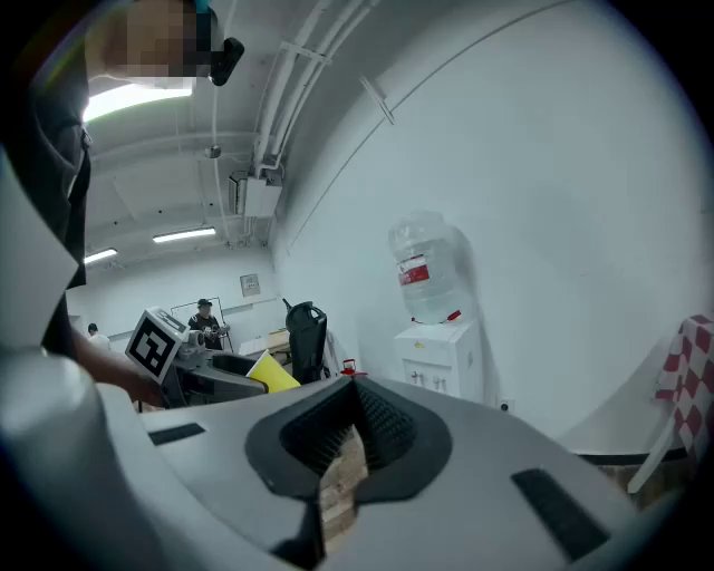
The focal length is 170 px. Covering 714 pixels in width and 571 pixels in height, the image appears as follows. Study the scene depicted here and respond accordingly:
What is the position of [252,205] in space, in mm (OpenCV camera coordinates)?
(-1567, -1241, 2135)

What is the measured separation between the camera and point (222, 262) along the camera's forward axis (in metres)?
3.092

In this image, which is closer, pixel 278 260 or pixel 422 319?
pixel 422 319

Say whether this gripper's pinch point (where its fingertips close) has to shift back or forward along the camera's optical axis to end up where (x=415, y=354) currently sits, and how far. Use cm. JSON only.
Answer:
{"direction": "forward", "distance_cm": 52.5}

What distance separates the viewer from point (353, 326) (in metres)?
1.477

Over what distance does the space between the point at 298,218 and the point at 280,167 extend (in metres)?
0.886

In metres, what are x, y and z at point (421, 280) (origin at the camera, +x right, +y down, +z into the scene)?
(0.241, -0.031, 0.615)

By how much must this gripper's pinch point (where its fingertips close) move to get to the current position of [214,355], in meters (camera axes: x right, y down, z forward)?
(-0.212, 0.050, 0.097)

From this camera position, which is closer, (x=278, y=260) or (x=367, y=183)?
(x=367, y=183)

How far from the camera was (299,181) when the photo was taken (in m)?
1.885

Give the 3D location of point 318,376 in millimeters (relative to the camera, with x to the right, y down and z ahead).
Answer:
(-252, 570, 1005)

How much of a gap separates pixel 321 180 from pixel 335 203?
1.228ft

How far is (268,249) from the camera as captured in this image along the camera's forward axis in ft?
12.160

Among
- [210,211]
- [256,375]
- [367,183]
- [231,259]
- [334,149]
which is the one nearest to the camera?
[256,375]

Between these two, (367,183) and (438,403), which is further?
(367,183)

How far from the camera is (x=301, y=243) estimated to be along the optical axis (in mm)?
2090

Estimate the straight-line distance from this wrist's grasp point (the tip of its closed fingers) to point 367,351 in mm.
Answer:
1353

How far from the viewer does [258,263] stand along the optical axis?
3.555 metres

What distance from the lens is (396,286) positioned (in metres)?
1.019

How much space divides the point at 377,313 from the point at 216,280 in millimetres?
3646

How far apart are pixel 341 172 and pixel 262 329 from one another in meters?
3.514

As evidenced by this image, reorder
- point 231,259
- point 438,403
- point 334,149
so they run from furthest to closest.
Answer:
1. point 231,259
2. point 334,149
3. point 438,403

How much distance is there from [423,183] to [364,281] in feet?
2.490

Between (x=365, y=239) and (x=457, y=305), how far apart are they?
0.773m

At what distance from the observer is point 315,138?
4.752 ft

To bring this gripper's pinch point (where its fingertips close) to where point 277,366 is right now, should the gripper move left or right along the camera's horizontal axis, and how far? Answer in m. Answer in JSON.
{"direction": "left", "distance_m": 0.110}

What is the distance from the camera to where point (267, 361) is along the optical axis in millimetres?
208
